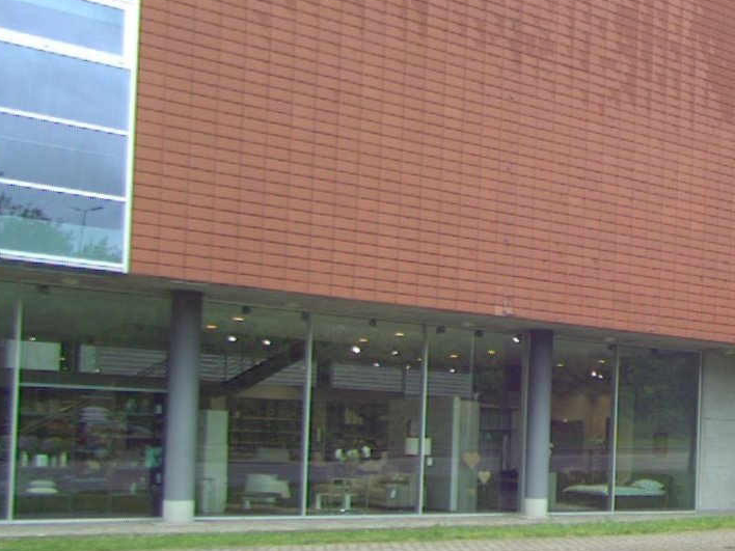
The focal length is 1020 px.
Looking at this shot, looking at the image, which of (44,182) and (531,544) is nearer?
(531,544)

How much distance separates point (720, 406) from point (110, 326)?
16.8 meters

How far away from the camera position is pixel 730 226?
23272mm

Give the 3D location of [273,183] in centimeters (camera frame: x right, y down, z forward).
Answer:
(-153, -151, 1921)

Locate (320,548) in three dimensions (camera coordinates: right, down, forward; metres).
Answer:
(-0.60, 3.24, 12.96)

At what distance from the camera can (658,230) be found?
22361 millimetres

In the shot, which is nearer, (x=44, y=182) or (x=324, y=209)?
(x=44, y=182)

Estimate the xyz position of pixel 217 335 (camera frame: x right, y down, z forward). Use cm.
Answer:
(-418, 175, 3175)

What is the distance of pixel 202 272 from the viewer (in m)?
18.5

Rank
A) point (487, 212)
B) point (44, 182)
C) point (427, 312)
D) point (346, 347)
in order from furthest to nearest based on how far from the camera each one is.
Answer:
point (346, 347)
point (427, 312)
point (487, 212)
point (44, 182)

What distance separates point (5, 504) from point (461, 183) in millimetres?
9733

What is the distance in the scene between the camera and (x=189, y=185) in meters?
18.6

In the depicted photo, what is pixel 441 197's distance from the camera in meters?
20.4

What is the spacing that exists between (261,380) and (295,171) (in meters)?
15.1

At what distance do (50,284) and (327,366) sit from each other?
1426 cm

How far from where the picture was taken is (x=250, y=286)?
1966cm

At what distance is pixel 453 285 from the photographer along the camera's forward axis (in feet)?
66.3

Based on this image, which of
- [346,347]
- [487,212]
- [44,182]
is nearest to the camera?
[44,182]

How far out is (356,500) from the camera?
80.3 feet

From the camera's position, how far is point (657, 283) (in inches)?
877

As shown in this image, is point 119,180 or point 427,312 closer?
point 119,180

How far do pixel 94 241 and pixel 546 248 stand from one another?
8.36m

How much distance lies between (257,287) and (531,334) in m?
6.26
